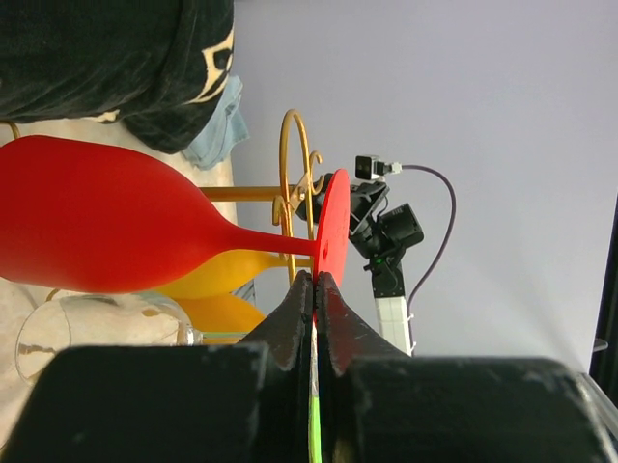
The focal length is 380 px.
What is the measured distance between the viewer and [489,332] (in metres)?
1.041

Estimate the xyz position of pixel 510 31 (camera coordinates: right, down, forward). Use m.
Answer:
(0.442, -0.453, 0.840)

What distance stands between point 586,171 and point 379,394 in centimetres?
108.3

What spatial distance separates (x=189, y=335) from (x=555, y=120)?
0.958m

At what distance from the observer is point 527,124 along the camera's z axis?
88.3cm

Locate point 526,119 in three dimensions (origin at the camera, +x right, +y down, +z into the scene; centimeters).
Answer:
(50.2, -26.7, 88.1)

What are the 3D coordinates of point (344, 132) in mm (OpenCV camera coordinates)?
(78, -255, 965)

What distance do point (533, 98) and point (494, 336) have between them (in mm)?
624

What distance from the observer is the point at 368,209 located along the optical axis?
585 millimetres

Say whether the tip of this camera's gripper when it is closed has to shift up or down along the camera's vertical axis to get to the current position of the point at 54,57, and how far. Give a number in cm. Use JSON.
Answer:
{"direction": "up", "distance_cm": 13.8}

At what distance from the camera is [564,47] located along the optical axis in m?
0.830

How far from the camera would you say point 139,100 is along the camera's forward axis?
432 mm

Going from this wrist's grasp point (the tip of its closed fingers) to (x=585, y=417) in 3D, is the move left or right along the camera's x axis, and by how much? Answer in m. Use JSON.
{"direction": "right", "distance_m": 0.022}

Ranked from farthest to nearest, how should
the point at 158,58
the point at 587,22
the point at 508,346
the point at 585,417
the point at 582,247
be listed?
the point at 508,346 → the point at 582,247 → the point at 587,22 → the point at 158,58 → the point at 585,417

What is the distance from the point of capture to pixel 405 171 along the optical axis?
955 mm

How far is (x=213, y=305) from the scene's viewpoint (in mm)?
358

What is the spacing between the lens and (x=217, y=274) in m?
0.325

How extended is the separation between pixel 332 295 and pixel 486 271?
3.256 ft

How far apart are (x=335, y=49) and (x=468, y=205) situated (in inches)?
20.13

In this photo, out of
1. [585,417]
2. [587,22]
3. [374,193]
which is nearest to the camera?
[585,417]

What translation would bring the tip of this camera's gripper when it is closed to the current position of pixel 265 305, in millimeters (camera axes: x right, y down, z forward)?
(-152, 207, 1017)

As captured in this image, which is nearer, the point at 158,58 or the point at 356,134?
the point at 158,58

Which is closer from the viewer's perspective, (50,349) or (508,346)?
(50,349)

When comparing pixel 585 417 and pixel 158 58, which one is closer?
pixel 585 417

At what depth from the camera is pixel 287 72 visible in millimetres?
949

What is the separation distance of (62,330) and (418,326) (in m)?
0.986

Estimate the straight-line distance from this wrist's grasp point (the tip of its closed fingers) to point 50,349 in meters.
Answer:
0.179
